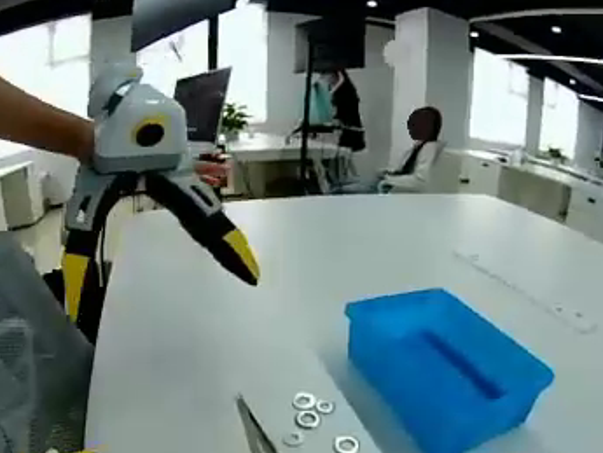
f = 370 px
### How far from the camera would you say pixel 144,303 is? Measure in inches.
16.9 in.

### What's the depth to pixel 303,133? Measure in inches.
83.0 in.

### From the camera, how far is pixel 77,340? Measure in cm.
32.0 cm.

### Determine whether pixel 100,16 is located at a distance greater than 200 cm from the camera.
Yes.

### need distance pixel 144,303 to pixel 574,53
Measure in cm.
619.2 cm.

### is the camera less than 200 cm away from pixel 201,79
Yes.

